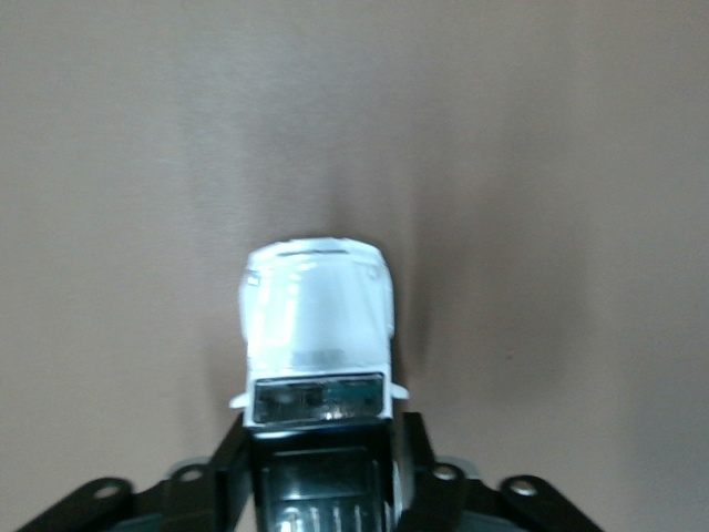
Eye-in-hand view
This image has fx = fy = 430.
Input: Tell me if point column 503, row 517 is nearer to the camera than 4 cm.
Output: no
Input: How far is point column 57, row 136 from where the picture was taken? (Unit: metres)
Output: 0.153 m
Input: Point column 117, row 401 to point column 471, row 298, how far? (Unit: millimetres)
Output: 144 mm
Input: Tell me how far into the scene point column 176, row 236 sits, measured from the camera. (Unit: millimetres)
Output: 159 mm
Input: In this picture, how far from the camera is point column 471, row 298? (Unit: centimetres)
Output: 16.6 cm
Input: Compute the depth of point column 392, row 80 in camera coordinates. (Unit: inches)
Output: 6.1 in
